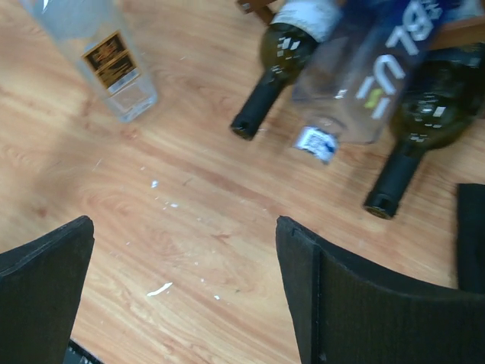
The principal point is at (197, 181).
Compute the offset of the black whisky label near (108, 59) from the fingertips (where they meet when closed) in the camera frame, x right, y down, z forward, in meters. (-0.084, -0.145, 0.187)
